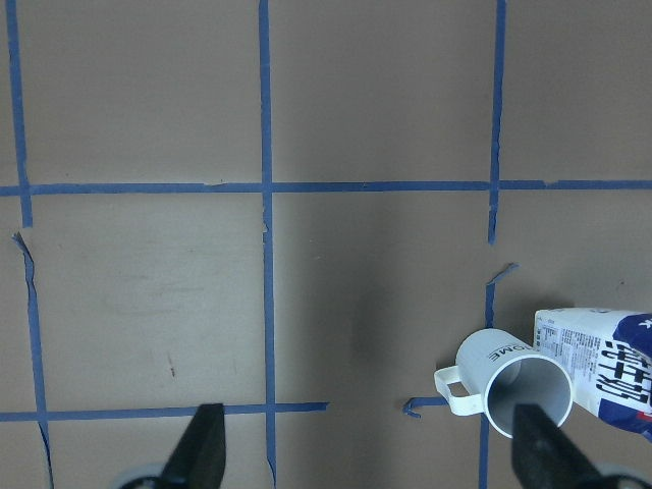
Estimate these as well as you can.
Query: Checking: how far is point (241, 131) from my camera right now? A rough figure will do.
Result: 0.48 metres
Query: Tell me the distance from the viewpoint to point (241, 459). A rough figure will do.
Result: 0.52 metres
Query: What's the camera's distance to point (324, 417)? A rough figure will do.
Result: 0.52 metres
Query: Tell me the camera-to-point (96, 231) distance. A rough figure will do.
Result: 0.48 metres
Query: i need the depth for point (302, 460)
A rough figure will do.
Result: 0.53 metres
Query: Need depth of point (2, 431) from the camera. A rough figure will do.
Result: 0.50 metres
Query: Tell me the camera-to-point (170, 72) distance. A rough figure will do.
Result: 0.47 metres
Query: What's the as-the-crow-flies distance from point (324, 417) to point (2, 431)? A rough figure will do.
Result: 0.34 metres
